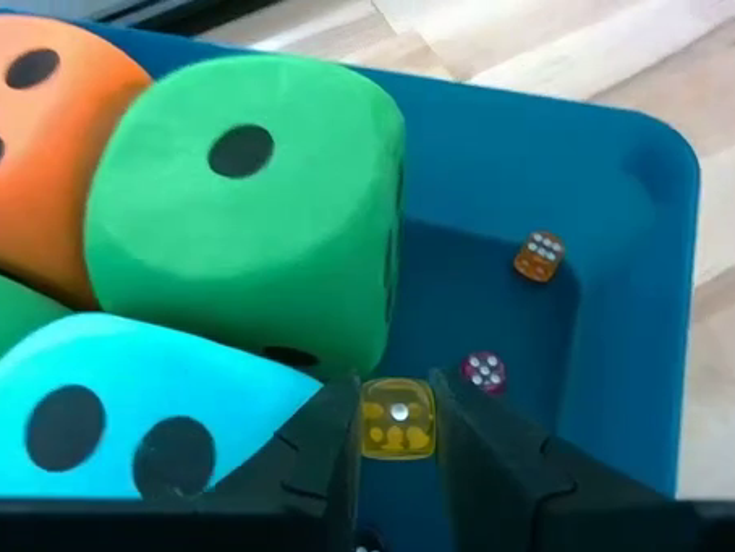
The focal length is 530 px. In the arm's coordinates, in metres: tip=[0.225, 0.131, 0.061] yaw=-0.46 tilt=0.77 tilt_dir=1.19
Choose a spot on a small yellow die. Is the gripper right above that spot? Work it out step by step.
Small yellow die: at (395, 420)
Where the gripper would land: (397, 387)
Gap right in the image ≈ 0.000 m
Gap up in the image ≈ -0.008 m
Image right, in the arm's axes = (cos(yaw), sin(yaw)) = (cos(-0.46), sin(-0.46)) = (0.896, -0.444)
Image up, in the arm's axes = (-sin(yaw), cos(yaw)) = (0.444, 0.896)
Move = gap right * image right + gap up * image up = 0.000 * (0.896, -0.444) + (-0.008) * (0.444, 0.896) = (-0.004, -0.007) m
New position = tip + move = (0.225, 0.131) + (-0.004, -0.007) = (0.221, 0.124) m
Distance to move = sqrt((-0.004)^2 + (-0.007)^2) = 0.008 m
Lined up (within 0.02 m)? 0.008 < 0.02, so yes
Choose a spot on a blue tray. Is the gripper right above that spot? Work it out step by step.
Blue tray: at (635, 243)
Where the gripper would land: (397, 387)
Gap right in the image ≈ 0.078 m
Gap up in the image ≈ 0.055 m
Image right, in the arm's axes = (cos(yaw), sin(yaw)) = (cos(-0.46), sin(-0.46)) = (0.896, -0.444)
Image up, in the arm's axes = (-sin(yaw), cos(yaw)) = (0.444, 0.896)
Move = gap right * image right + gap up * image up = 0.078 * (0.896, -0.444) + 0.055 * (0.444, 0.896) = (0.094, 0.015) m
New position = tip + move = (0.225, 0.131) + (0.094, 0.015) = (0.319, 0.146) m
Distance to move = sqrt(0.094^2 + 0.015^2) = 0.095 m
Lined up (within 0.02 m)? 0.095 >= 0.02, so no
